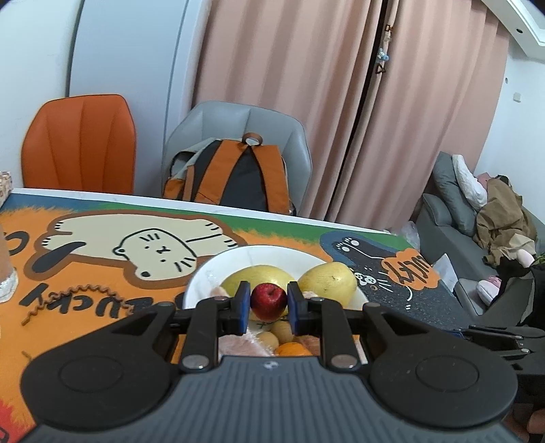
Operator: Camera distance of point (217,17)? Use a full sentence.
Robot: Along the camera's viewing axis, point (217,17) is 100.9 centimeters out.
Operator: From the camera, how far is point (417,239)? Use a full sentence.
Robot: The distance between the lens and point (417,239) is 180.8 centimeters.
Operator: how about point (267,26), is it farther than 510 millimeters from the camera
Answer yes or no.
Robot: yes
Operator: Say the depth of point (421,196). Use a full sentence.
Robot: Looking through the camera, point (421,196) is about 187.5 centimeters away.
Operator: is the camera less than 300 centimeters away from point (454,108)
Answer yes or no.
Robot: yes
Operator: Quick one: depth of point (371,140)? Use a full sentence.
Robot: The z-distance from the camera to point (371,140) is 149.4 centimeters.
